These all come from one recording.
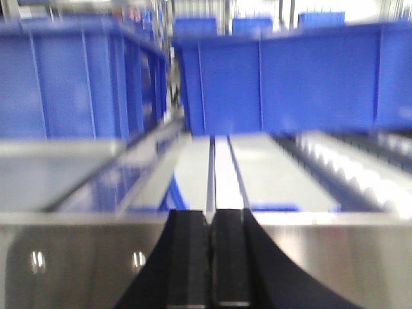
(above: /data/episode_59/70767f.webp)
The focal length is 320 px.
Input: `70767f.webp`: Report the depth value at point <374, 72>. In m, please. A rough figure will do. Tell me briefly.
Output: The estimated depth of point <374, 72> from the camera is 0.53 m.
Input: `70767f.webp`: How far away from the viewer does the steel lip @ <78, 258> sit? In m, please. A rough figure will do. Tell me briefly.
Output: The distance from the camera to the steel lip @ <78, 258> is 0.19 m.
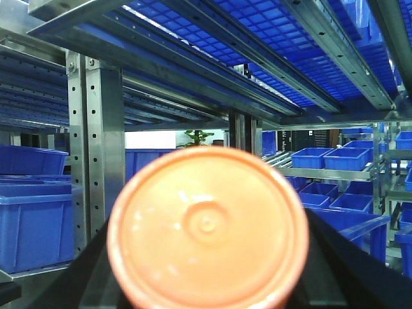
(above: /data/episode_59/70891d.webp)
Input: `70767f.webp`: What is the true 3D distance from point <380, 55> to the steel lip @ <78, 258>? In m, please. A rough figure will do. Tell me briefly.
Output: As the crow flies, point <380, 55> to the steel lip @ <78, 258> is 0.53 m.
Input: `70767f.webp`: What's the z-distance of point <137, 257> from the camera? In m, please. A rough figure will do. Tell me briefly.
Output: Point <137, 257> sits 0.19 m from the camera.
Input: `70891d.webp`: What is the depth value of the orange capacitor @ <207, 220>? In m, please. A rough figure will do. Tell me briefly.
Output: The orange capacitor @ <207, 220> sits 0.08 m from the camera.
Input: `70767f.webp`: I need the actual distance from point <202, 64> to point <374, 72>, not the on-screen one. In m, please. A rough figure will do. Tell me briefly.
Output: The distance separating point <202, 64> and point <374, 72> is roughly 0.28 m.
